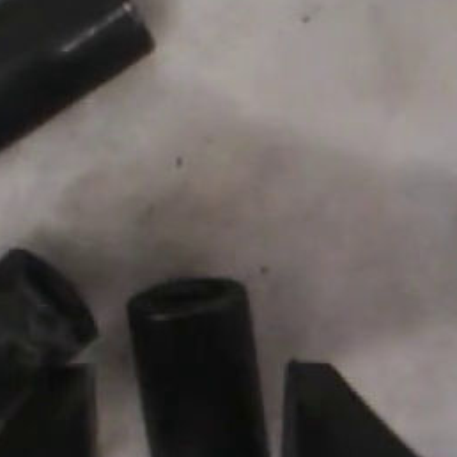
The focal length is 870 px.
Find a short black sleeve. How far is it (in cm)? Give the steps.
Location: (201, 406)
Edges: (144, 417), (262, 401)
Apparent size = sqrt((262 - 144)**2 + (417 - 401)**2) = 119 px
Physical size ~ 1.7 cm
Depth = focal length * physical size / apparent size = 870 * 1.7 / 119 = 12.4 cm
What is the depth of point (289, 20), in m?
0.132
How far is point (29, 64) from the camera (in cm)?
11.5
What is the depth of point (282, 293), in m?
0.138
